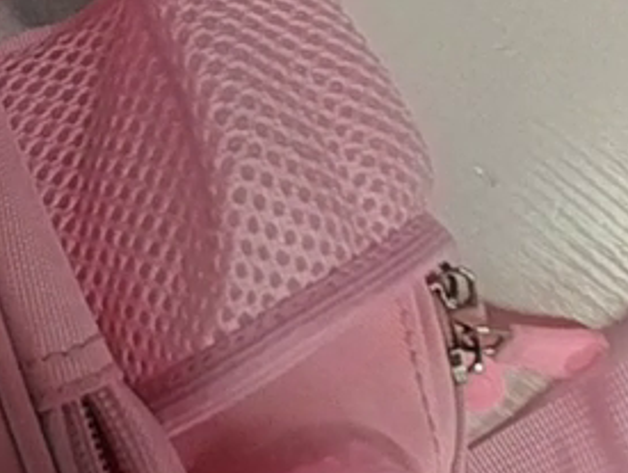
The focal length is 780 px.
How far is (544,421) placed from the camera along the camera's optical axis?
0.567 feet

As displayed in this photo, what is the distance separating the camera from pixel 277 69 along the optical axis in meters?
0.117

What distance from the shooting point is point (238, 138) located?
0.373ft

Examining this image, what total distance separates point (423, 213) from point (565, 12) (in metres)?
0.073

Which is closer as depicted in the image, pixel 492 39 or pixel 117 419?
pixel 117 419

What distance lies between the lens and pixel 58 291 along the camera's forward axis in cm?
10.6

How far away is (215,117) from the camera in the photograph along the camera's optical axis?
0.113 meters

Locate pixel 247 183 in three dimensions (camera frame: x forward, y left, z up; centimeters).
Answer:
(11.3, 1.0, 0.8)

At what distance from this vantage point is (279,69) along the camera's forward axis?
11.7 centimetres

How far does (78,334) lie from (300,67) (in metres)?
0.052

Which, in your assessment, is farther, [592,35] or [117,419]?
[592,35]

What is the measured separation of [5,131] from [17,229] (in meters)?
0.015

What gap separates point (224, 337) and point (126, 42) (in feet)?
0.164

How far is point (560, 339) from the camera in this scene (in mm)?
171

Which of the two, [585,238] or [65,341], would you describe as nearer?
[65,341]

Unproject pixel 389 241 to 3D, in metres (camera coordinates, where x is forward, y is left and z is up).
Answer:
(0.121, -0.012, -0.001)

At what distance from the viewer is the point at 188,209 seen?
0.372ft

